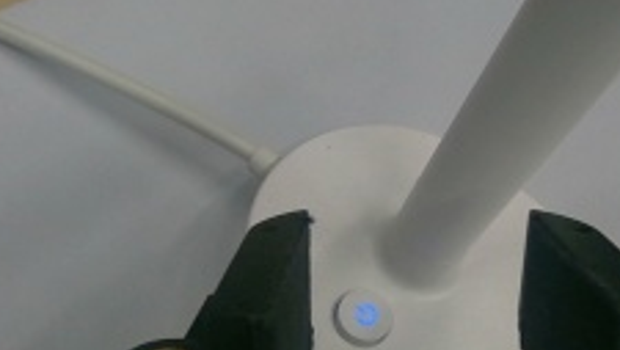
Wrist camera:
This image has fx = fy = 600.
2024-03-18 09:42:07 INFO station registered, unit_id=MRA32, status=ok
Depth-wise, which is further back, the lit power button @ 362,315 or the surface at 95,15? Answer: surface at 95,15
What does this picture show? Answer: It shows a white device with a round base, a slanted post and a glowing blue button, seen between two dark gripper fingers.
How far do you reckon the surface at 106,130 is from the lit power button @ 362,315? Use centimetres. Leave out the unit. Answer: 12
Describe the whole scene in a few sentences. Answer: A round white base with a thick slanted post rests on a plain pale surface, and a light-coloured cord runs from the base toward the upper left. A small round button on the base glows blue. Two dark gripper fingers reach in from the lower left and right.
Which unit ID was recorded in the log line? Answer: MRA32
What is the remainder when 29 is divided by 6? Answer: The remainder is 5.
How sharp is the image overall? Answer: Somewhat soft and blurry
